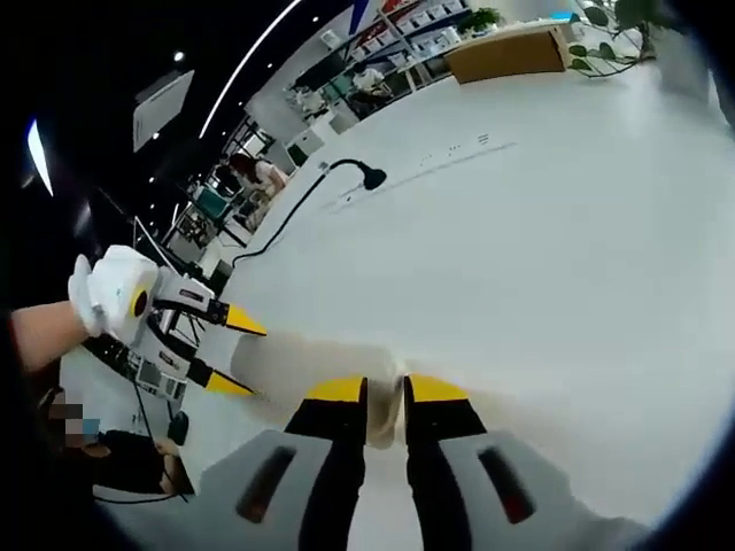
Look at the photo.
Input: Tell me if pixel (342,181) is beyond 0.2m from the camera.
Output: Yes.
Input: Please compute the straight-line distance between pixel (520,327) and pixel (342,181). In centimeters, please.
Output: Straight line: 41.8cm.
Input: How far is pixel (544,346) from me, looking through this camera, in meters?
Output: It's about 0.108m away.
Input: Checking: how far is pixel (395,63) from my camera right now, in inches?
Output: 153.8in, roughly.
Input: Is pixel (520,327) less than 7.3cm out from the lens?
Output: No.
